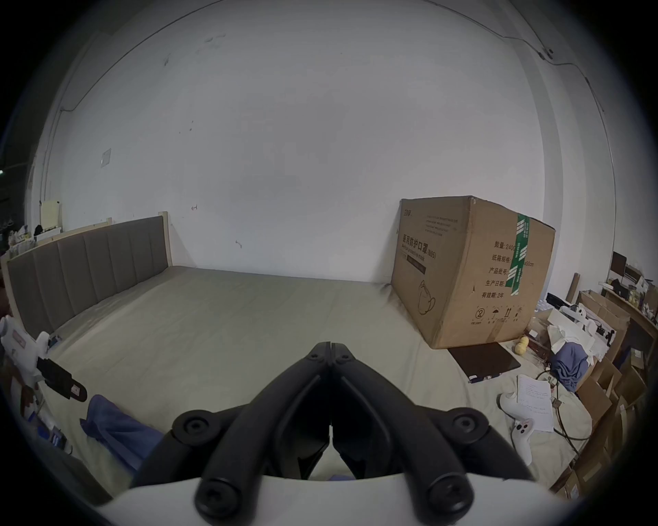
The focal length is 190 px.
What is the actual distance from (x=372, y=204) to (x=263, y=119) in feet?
2.633

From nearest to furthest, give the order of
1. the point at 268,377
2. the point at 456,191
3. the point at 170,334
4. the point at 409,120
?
the point at 268,377 < the point at 170,334 < the point at 409,120 < the point at 456,191

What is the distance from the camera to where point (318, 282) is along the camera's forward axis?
1.059m

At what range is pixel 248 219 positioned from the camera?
1044mm

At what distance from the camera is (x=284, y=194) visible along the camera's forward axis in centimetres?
100.8

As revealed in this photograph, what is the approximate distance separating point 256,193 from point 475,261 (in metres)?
1.062

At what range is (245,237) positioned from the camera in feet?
3.523

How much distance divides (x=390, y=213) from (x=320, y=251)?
0.449m

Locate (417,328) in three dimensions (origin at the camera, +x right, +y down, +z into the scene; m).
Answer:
(0.343, 0.251, 0.678)

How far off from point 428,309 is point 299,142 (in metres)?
1.013

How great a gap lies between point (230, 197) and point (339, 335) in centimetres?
95.9

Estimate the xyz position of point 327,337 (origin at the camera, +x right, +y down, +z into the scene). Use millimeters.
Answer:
(-6, 239, 600)

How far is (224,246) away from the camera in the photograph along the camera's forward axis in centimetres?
108.8

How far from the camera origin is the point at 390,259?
43.42 inches

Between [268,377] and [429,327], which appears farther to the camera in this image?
[429,327]

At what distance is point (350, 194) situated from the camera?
39.54 inches

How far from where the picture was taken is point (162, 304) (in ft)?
2.055

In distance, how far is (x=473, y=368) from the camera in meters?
0.438

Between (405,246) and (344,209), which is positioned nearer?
(405,246)

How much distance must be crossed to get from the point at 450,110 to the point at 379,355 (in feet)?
4.605

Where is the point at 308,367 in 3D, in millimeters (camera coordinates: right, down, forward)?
(-9, 48, 82)

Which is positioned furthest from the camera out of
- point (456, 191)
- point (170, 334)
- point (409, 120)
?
point (456, 191)

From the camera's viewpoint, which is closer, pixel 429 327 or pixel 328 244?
pixel 429 327
